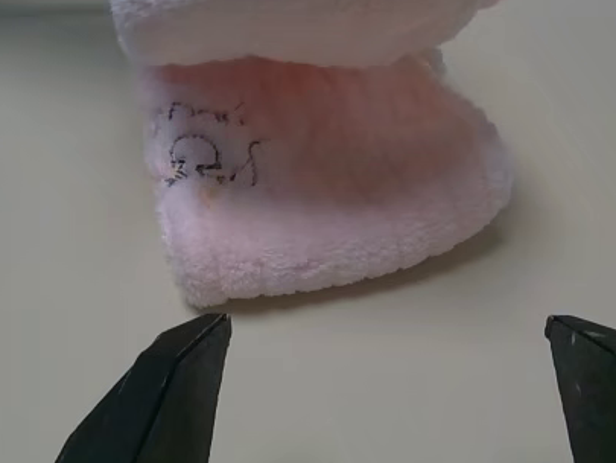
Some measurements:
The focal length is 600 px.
Input: Depth estimate for the grey embroidered motif seen at (204, 159), please. Measure in centimeters. Answer in JSON.
Output: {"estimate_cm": 23.8}
Input: Estimate the distance between the camera and the surface at (495, 191). Measure in centimeters. Answer in JSON.
Output: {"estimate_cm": 24.0}
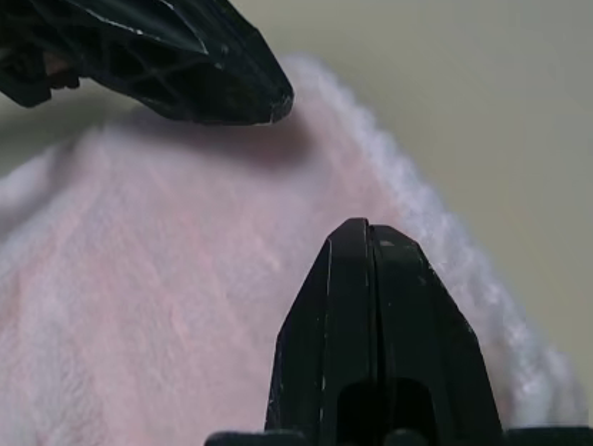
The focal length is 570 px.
Input: Depth estimate for the towel seen at (130, 282), please. Measure in centimeters. Answer in JSON.
Output: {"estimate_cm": 15.9}
Input: Estimate the distance between the camera and the surface at (57, 283). Measure in centimeters. Answer in JSON.
Output: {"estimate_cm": 16.0}
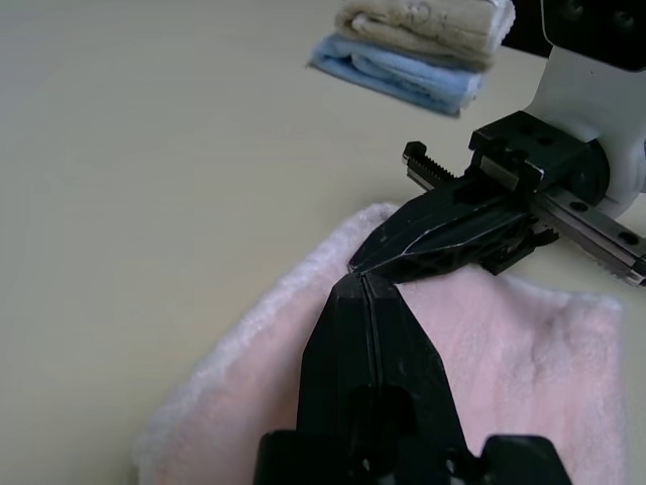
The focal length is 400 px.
Input: Depth estimate for the towel seen at (525, 345), please. Measure in centimeters. Answer in JSON.
Output: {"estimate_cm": 17.0}
Input: Estimate the distance between the camera and the surface at (168, 276). Measure in centimeters. Answer in JSON.
Output: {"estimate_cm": 20.6}
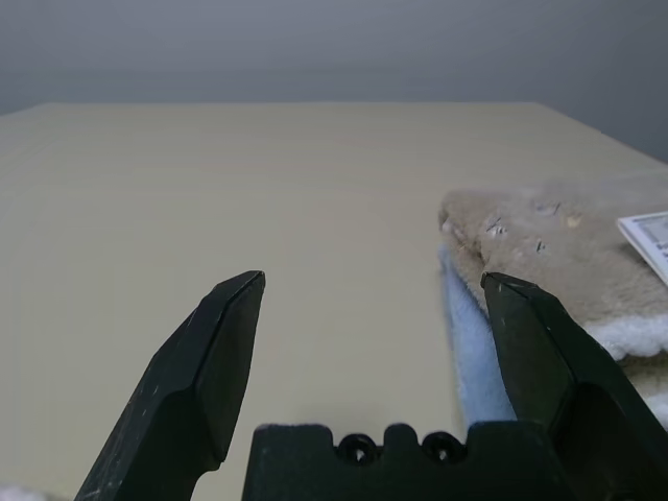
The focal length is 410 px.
Input: Depth estimate for the surface at (622, 434), please. Measure in centimeters. Answer in JSON.
Output: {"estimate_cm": 7.0}
Input: Estimate the distance between the camera and the surface at (158, 283). Measure in centimeters. Answer in JSON.
Output: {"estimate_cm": 29.9}
